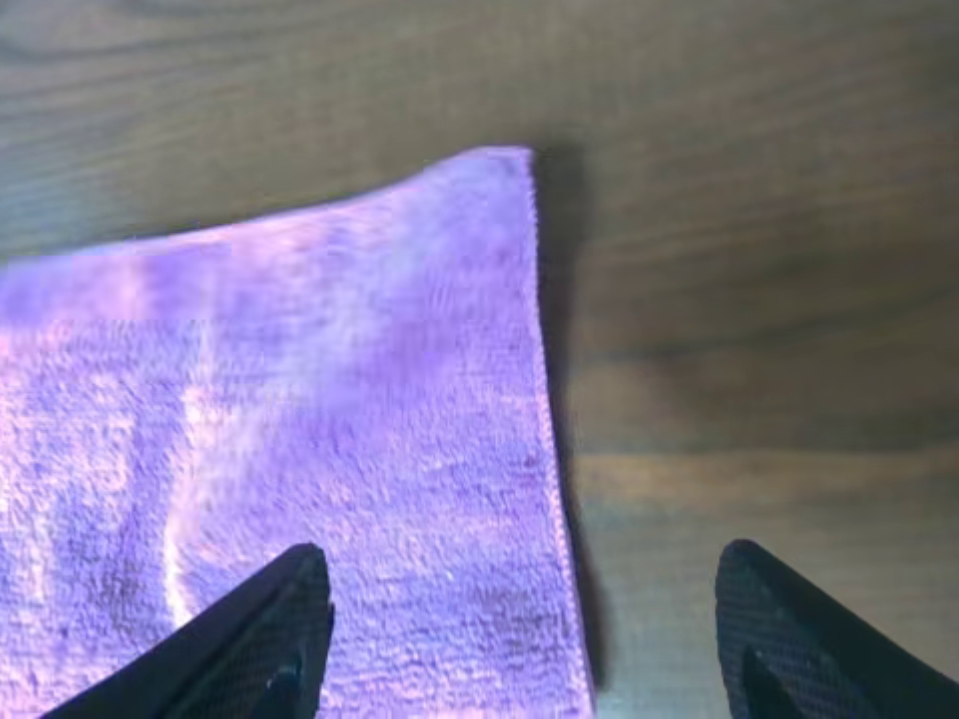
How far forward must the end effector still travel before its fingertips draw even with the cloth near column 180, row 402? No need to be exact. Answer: approx. 13 centimeters
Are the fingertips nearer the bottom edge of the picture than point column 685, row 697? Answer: no
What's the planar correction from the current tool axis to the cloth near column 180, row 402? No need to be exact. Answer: left by 12 centimeters and down by 4 centimeters
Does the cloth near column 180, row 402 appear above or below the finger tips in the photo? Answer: above
